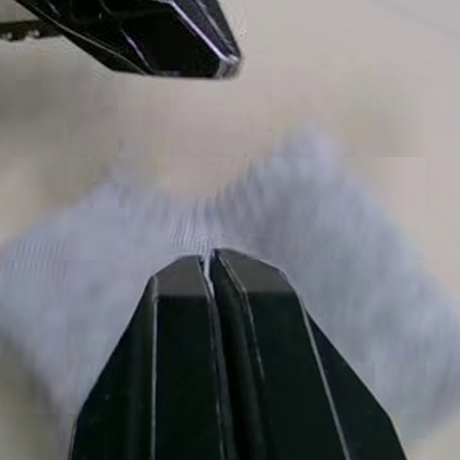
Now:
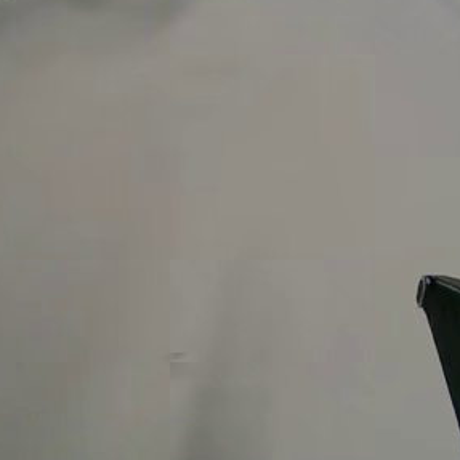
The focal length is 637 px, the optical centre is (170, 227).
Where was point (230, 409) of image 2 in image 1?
out of view
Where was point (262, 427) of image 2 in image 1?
out of view
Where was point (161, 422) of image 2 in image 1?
out of view
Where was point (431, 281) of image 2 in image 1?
on the gripper
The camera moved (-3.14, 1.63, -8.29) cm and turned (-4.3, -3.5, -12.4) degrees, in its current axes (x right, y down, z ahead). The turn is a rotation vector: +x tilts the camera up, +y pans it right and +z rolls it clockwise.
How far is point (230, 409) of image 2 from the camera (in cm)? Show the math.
Match in image 1: out of view, so can't triangulate
Depth by eye ≈ 18.8 cm
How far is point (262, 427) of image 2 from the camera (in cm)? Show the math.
Match in image 1: out of view, so can't triangulate
Depth by eye ≈ 18.5 cm
